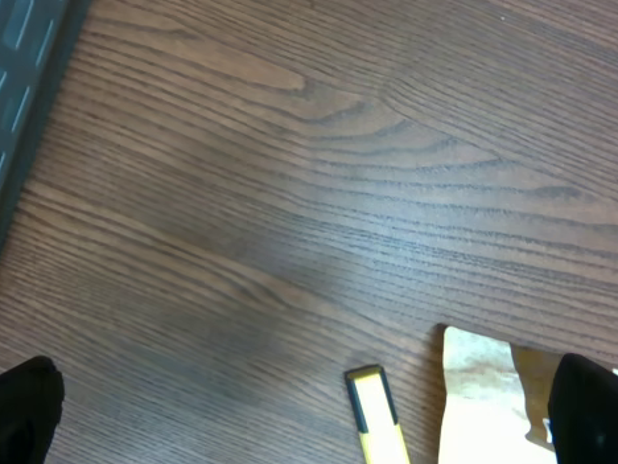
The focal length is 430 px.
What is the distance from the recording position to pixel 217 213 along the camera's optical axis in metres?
0.27

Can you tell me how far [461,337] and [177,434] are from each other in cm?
18.6

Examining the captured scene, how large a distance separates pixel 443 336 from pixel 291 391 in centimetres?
10.2

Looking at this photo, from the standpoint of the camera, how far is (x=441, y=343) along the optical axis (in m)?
0.27

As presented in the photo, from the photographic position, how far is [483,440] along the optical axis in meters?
0.25

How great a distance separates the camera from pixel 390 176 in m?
0.27

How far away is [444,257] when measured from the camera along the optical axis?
0.28 meters

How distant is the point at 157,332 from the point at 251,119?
144 millimetres

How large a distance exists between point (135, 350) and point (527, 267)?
0.25 m

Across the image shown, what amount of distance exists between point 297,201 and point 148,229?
94 millimetres

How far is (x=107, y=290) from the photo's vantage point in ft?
0.85

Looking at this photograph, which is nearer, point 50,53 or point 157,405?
point 50,53

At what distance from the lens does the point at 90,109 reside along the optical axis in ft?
0.85

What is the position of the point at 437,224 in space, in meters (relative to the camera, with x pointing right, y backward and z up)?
(0.081, -0.275, 0.005)

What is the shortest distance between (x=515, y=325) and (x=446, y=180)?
0.337 feet

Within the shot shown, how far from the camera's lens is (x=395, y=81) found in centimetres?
27.5

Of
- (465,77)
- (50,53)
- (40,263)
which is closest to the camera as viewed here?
(50,53)

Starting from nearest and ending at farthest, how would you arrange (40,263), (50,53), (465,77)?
1. (50,53)
2. (40,263)
3. (465,77)

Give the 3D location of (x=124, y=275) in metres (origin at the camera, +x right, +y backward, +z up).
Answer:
(-0.114, -0.260, -0.027)

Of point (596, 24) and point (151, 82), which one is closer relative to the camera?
point (151, 82)

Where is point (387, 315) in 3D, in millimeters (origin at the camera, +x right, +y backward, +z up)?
(49, -271, -52)

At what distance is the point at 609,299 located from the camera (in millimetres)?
282
